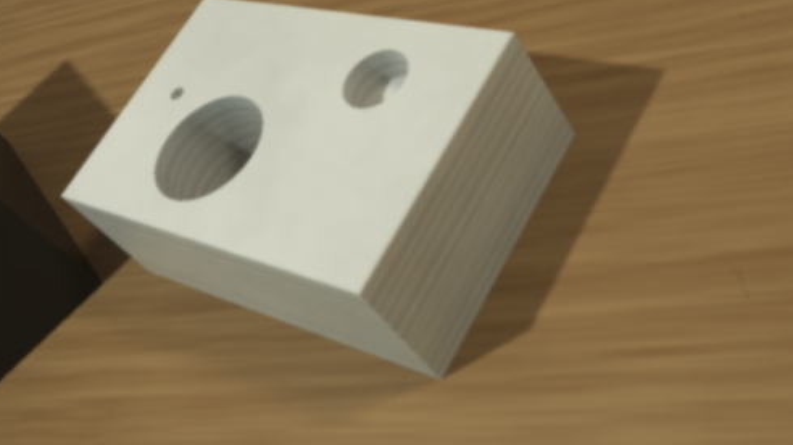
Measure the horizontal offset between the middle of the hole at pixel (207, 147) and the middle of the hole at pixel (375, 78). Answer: 6cm
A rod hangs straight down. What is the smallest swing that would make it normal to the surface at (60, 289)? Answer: 90°
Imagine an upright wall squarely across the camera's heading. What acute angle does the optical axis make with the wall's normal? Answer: 45°
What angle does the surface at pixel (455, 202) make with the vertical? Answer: 0°
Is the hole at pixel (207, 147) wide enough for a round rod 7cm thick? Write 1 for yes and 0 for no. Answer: 0
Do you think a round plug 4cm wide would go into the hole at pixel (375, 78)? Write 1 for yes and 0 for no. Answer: 0
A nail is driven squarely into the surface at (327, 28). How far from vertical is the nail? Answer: 0°
